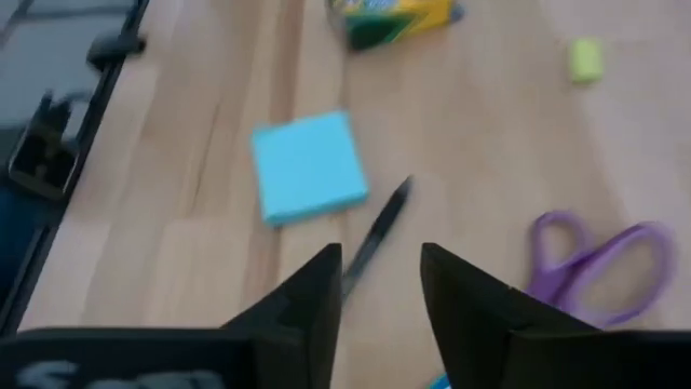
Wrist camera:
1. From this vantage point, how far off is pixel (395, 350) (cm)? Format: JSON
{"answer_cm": 21.4}
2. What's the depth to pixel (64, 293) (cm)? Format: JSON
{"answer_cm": 25.2}
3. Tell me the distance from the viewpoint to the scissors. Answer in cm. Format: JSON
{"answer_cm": 21.7}
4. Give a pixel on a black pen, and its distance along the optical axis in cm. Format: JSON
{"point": [376, 229], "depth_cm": 24.5}
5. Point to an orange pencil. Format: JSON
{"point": null}
